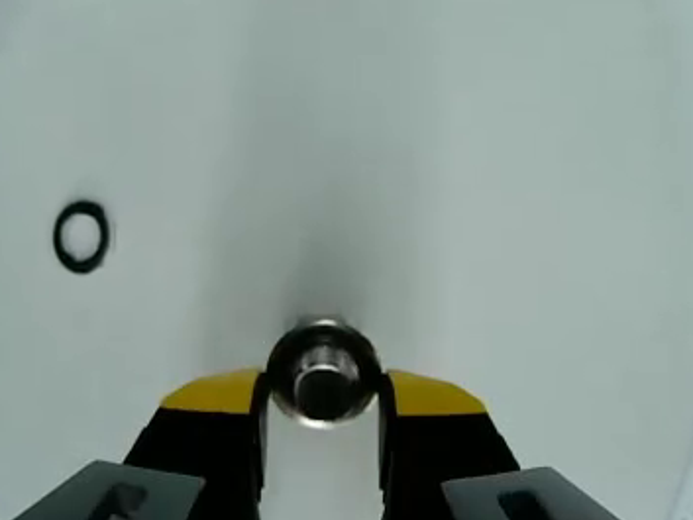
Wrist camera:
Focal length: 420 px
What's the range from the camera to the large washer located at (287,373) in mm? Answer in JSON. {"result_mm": 124}
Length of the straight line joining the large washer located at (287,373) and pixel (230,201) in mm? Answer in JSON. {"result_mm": 82}
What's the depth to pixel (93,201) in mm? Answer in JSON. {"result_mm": 166}
